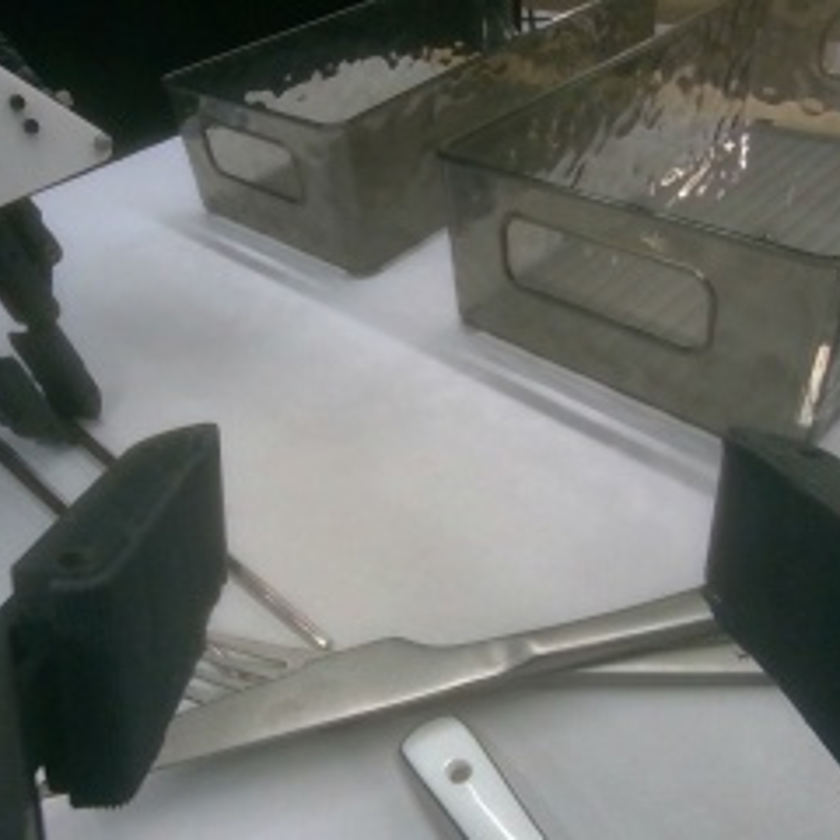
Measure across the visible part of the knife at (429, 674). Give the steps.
Real size ≈ 1.4 cm
Endpoints: (422, 644), (435, 699)
Size in the image = √((435 − 422)² + (699 − 644)²) = 57 px
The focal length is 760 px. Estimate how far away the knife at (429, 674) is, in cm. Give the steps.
Distance from the camera = focal length × real size / size in the image = 760 × 1.4 / 57 = 18.7 cm
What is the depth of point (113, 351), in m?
0.36
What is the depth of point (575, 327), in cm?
28.0
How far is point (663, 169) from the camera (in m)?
0.40
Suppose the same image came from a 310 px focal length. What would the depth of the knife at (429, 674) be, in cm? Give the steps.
Distance from the camera = focal length × real size / size in the image = 310 × 1.4 / 57 = 7.6 cm
